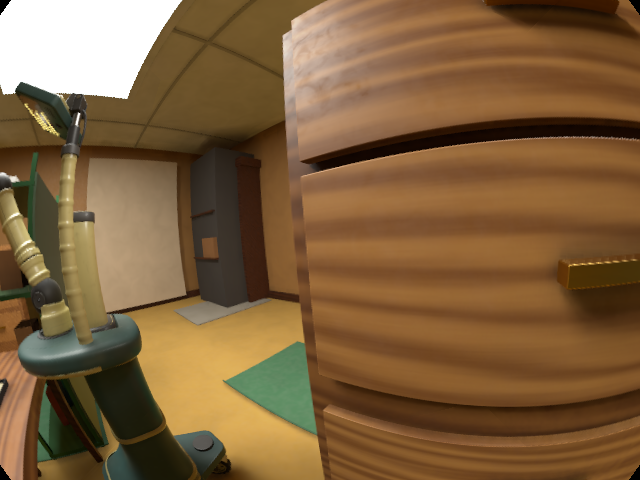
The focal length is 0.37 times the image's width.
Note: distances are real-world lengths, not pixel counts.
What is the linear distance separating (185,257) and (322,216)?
15.585 feet

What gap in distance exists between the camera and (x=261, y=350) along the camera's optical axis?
2092mm

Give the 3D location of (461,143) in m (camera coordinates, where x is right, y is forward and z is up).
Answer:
(0.153, 0.209, 0.104)

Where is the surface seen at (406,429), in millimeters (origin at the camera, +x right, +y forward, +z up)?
(130, 256, -284)

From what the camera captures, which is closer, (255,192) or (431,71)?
(431,71)

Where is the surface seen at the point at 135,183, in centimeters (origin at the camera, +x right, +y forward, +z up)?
(-327.3, 320.4, 100.2)

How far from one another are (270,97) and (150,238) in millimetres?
3120

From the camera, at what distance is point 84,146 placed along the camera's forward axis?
2.382 meters

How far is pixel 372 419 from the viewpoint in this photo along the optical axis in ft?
0.963

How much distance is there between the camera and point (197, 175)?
3.727 metres

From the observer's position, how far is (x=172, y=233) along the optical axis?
3838 millimetres

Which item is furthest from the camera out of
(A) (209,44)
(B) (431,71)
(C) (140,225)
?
(C) (140,225)

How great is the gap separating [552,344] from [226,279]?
3.781 meters

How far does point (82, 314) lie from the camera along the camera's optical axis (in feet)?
1.113

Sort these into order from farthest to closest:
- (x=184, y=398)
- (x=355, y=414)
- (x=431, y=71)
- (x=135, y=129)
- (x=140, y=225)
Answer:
(x=140, y=225) → (x=135, y=129) → (x=184, y=398) → (x=355, y=414) → (x=431, y=71)

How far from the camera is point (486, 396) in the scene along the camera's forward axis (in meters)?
0.184

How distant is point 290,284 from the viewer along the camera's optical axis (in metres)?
3.748

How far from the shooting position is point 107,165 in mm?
2723

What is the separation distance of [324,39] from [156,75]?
9.029 ft

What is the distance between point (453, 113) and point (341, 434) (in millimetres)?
496

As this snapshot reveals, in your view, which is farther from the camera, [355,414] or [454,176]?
[355,414]

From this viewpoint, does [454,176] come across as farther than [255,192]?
No

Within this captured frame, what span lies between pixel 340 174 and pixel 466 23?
0.859ft
